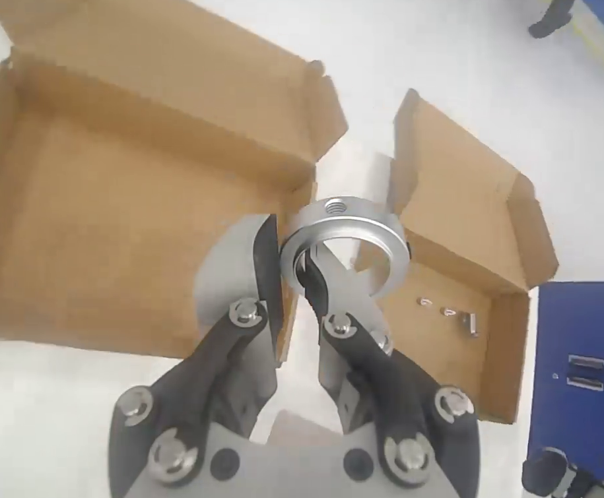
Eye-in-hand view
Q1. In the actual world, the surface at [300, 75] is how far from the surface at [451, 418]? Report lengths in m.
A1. Best guess: 0.548 meters.

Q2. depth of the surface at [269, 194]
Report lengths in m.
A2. Estimated at 0.412 meters.

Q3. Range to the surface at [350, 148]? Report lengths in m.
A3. Maybe 0.481 meters.

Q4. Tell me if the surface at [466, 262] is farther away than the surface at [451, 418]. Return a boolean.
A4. True

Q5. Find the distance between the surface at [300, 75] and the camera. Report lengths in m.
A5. 0.512 meters.

